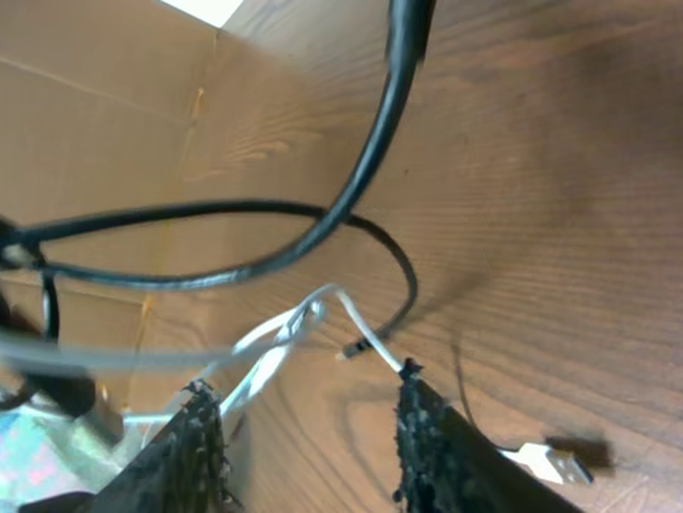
The surface at 558,237 lies at roughly 22.0 centimetres from the camera.
Comparing the surface at 296,151 and the surface at 131,265, the more distant object is the surface at 131,265.
The estimated depth of the surface at 616,69 from the camera is 21.5 centimetres.
The range from the camera to the surface at 678,114 is 19.1 centimetres.
The range from the camera to the surface at 609,23 is 22.3 centimetres.
